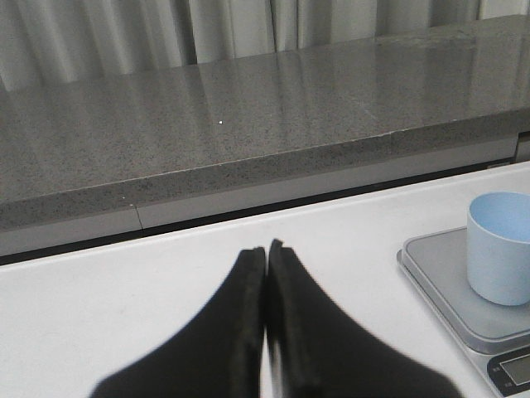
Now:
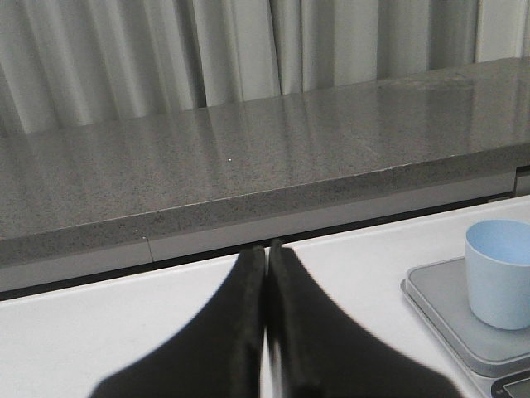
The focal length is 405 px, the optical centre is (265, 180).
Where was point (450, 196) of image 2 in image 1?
[449, 163]
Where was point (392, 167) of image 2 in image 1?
[391, 132]
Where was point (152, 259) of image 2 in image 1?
[141, 226]
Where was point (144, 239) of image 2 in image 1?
[132, 206]
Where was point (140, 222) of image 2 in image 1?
[127, 189]
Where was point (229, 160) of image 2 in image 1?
[221, 123]
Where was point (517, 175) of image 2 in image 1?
[519, 140]
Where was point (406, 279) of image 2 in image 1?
[402, 250]
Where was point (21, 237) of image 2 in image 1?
[2, 204]
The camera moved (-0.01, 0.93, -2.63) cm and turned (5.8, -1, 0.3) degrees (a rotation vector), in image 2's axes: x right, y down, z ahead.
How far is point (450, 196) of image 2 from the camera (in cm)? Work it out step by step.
In image 1: (449, 163)
Lens distortion: small
Corrected for the turn = (449, 163) rotated by (-5.8, 1, -0.3) degrees = (458, 203)
Parallax in x = 458 - 450 = 8 px, too small to triangulate
Estimated depth: about 65.3 cm
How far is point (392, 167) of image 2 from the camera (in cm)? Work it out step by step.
In image 1: (391, 132)
Lens distortion: small
Corrected for the turn = (391, 132) rotated by (-5.8, 1, -0.3) degrees = (398, 172)
Parallax in x = 398 - 392 = 6 px, too small to triangulate
Estimated depth: about 59.9 cm
